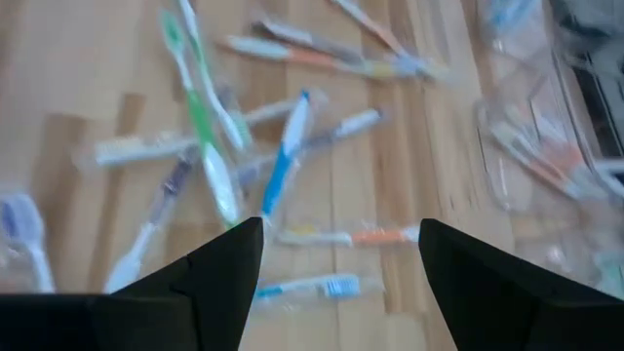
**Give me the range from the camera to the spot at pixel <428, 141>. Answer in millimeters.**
Close to 347 mm.

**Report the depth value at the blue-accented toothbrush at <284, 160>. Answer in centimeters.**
It's 25.5 cm away.

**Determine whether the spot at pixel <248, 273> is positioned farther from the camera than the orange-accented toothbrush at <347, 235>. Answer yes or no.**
no

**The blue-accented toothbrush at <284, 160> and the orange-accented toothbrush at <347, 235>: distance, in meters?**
About 0.086 m apart.

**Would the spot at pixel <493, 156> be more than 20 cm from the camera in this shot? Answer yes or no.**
yes

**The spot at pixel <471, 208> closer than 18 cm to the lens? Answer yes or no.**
no

